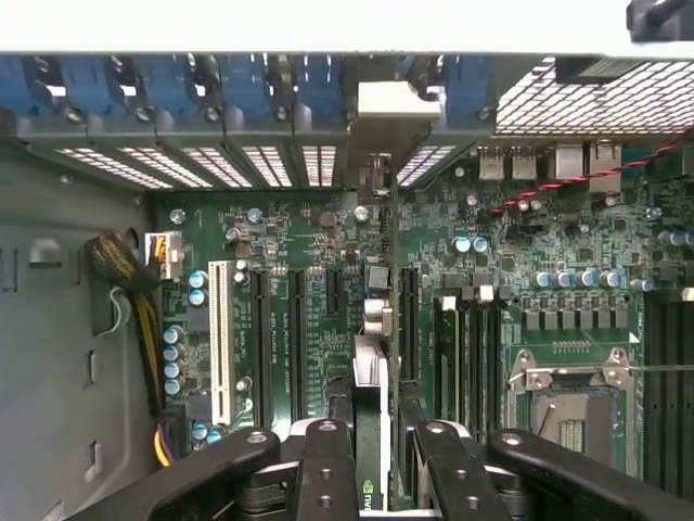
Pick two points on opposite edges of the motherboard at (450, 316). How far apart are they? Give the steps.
Real size ≈ 27.6 cm
Edge pixels: (164, 319), (645, 314)
Apparent size = sqrt((645 - 164)^2 + (319 - 314)^2) = 481 px
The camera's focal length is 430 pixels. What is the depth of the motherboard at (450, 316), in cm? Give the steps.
Distance = focal length * real size / apparent size = 430 * 27.6 / 481 = 24.7 cm
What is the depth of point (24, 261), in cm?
13.9
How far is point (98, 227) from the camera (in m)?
0.18
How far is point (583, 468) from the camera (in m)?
0.09
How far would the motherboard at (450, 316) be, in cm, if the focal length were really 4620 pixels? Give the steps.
Distance = focal length * real size / apparent size = 4620 * 27.6 / 481 = 265.1 cm
